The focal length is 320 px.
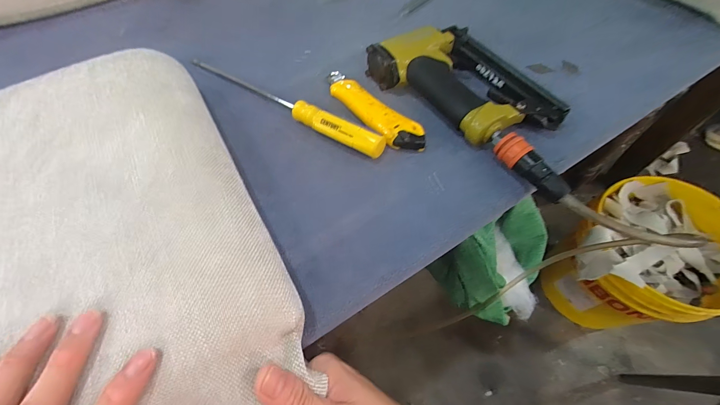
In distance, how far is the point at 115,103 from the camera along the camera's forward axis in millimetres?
303

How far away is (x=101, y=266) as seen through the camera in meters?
0.222

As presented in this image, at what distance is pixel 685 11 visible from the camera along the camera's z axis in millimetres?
453

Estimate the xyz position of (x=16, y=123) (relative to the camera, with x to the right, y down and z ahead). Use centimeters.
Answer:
(-32.3, -7.5, 29.9)

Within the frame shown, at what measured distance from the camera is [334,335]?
1.022 metres

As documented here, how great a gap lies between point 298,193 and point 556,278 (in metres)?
0.938

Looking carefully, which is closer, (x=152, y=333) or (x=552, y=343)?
(x=152, y=333)

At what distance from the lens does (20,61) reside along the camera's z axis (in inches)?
18.37

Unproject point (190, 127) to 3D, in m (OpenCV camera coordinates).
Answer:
(-0.154, -0.068, 0.289)

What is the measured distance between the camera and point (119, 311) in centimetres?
20.5

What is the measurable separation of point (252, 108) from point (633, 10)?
557 millimetres

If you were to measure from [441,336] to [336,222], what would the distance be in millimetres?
796

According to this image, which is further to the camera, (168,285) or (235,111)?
(235,111)

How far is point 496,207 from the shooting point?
1.010ft

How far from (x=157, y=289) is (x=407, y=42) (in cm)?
35.4

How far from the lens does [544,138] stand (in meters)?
0.345

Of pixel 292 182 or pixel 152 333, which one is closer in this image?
pixel 152 333

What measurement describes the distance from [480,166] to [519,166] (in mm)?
37

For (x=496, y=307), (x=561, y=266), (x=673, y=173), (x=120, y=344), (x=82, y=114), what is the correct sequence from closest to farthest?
(x=120, y=344) → (x=82, y=114) → (x=496, y=307) → (x=561, y=266) → (x=673, y=173)

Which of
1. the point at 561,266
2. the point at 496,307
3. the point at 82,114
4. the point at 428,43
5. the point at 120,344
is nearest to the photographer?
the point at 120,344

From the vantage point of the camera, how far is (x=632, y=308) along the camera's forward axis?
2.439ft

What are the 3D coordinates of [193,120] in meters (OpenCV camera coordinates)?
(-0.156, -0.077, 0.298)

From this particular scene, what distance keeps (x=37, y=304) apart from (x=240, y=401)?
0.489 feet
